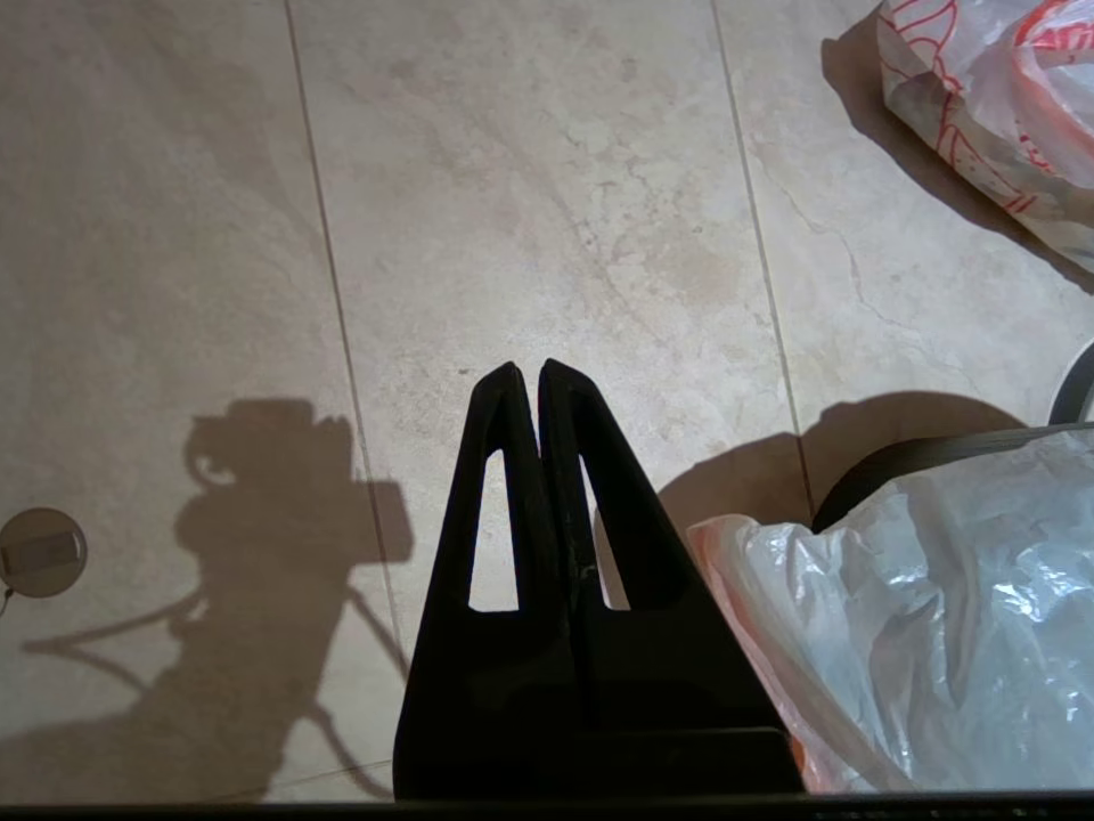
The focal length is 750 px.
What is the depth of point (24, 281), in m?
0.51
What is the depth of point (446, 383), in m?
0.52
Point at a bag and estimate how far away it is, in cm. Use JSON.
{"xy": [990, 617], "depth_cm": 25.3}
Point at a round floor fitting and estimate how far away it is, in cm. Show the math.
Location: (39, 551)
Edge pixels: (41, 507), (41, 596)
Span in pixels = 596 - 507 = 89 px
Real span: about 5.9 cm
Distance from the camera = focal length * real span / span in pixels = 750 * 5.9 / 89 = 49.7 cm
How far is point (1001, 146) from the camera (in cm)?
46.7
